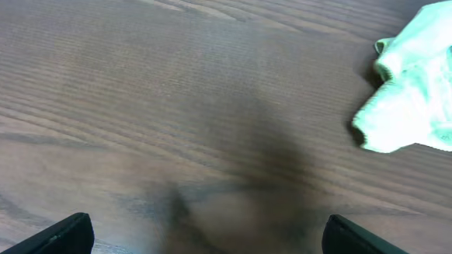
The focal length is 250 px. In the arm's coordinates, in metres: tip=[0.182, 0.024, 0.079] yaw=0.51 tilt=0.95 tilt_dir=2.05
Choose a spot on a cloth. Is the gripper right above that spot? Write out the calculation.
Cloth: at (402, 118)
Spot straight below the gripper: (198, 247)
Offset right in the image ≈ 0.166 m
Offset up in the image ≈ 0.096 m
Image right, in the arm's axes = (cos(yaw), sin(yaw)) = (cos(0.51), sin(0.51)) = (0.873, 0.488)
Image up, in the arm's axes = (-sin(yaw), cos(yaw)) = (-0.488, 0.873)
Move = offset right × image right + offset up × image up = 0.166 × (0.873, 0.488) + 0.096 × (-0.488, 0.873) = (0.098, 0.165) m
Goal = tip + move = (0.182, 0.024) + (0.098, 0.165) = (0.280, 0.189) m
Distance to move = √(0.098² + 0.165²) = 0.192 m
Lined up (within 0.02 m)? 0.192 ≥ 0.02, so no
